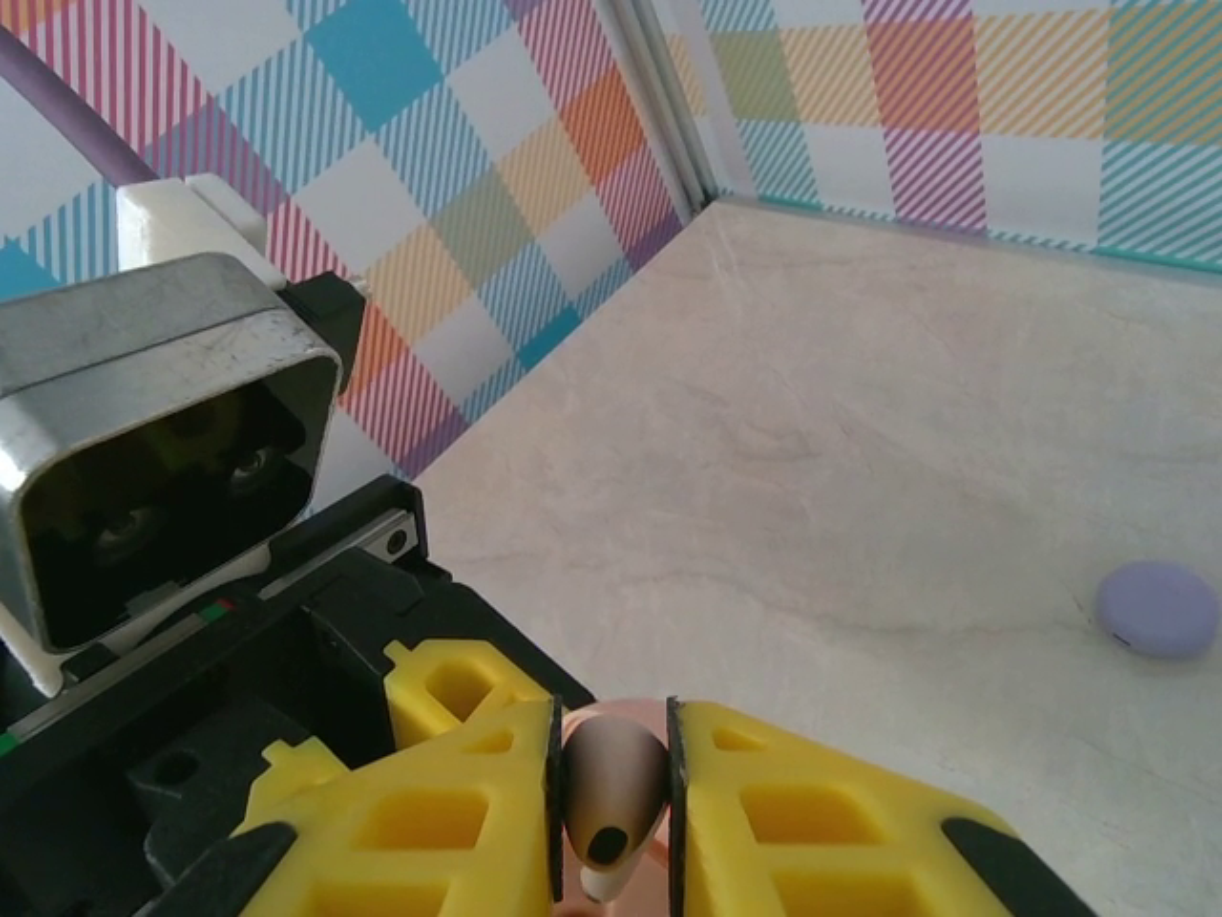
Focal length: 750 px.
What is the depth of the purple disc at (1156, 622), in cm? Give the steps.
Real size ~ 5.0 cm
Endpoints: (1152, 658), (1163, 563)
Size in pixels = sqrt((1163 - 1152)**2 + (658 - 563)**2) = 96 px
Depth = focal length * real size / size in pixels = 750 * 5.0 / 96 = 39.1 cm
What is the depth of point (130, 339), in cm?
8.4
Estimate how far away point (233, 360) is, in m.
0.088
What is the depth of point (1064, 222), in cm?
57.3
